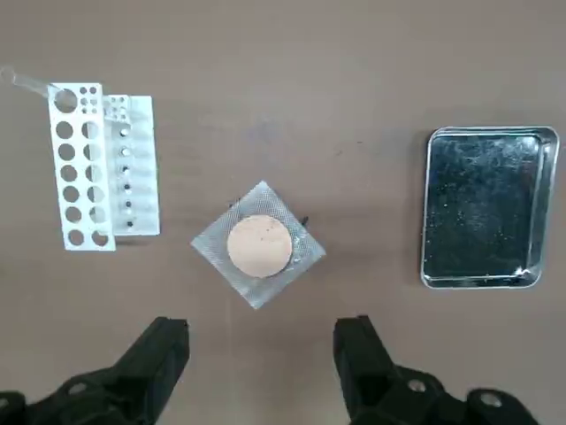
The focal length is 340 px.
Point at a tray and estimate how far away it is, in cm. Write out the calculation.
Position in the image: (490, 174)
Opposite edges: (485, 287), (493, 128)
Size in the image = √((493 − 485)² + (287 − 128)²) = 159 px
Real size ≈ 26.4 cm
Depth = focal length × real size ÷ size in the image = 340 × 26.4 ÷ 159 = 56.5 cm
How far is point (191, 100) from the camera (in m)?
0.529
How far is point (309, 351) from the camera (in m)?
0.607
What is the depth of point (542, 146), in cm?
54.2
